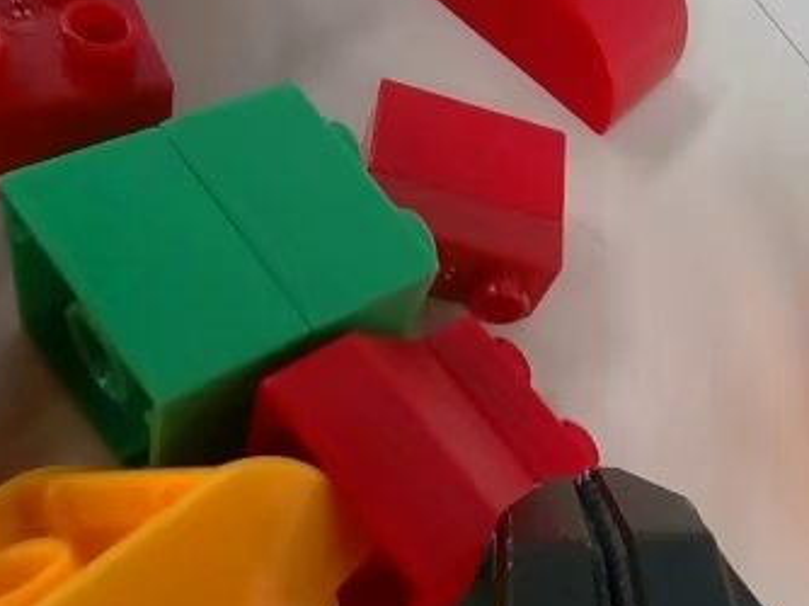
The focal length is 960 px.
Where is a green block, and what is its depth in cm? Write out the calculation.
Location: (354, 263)
Opposite edges: (243, 98), (394, 332)
Apparent size = √((394 − 243)² + (332 − 98)²) = 278 px
True size ≈ 3.4 cm
Depth = focal length × true size ÷ apparent size = 960 × 3.4 ÷ 278 = 11.7 cm
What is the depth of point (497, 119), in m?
0.15
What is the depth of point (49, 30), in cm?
12.5
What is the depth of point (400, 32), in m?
0.17
